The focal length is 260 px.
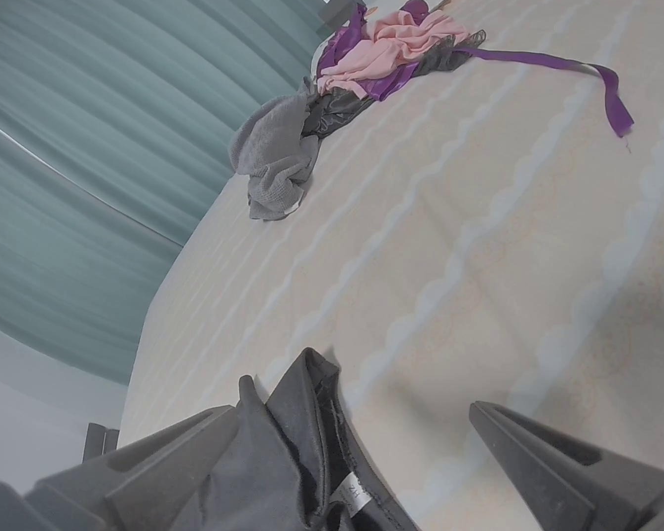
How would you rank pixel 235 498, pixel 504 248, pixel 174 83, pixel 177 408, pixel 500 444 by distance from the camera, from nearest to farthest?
pixel 500 444, pixel 504 248, pixel 235 498, pixel 177 408, pixel 174 83

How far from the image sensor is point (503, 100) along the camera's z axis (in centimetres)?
17.9

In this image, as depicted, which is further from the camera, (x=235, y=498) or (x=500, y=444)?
(x=235, y=498)

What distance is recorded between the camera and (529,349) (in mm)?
93

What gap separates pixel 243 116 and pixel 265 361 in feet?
4.956

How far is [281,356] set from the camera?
0.720 ft

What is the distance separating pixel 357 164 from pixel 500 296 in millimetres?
234

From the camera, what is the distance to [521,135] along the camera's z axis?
0.151 meters

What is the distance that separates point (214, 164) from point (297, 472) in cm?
161.7

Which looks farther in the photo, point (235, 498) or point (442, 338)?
point (235, 498)

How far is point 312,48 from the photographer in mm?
1263

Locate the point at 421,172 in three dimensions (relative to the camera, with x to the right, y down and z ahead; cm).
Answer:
(7.7, -8.2, 21.0)

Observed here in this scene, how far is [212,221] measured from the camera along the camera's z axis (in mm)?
887

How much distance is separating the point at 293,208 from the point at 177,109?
4.543ft

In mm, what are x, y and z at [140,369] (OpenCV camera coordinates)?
(-690, 358, 748)

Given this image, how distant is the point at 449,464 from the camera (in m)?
0.092

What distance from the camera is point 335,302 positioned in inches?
8.06

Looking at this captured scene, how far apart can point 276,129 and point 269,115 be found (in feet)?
0.104

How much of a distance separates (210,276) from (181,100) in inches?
49.53

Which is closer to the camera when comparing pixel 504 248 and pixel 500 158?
pixel 504 248

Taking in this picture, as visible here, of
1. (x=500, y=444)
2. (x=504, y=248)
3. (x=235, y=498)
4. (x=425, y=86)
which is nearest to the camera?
(x=500, y=444)

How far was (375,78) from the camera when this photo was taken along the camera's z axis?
35.9 cm

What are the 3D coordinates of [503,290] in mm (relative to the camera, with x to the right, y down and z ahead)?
(89, 12, 116)
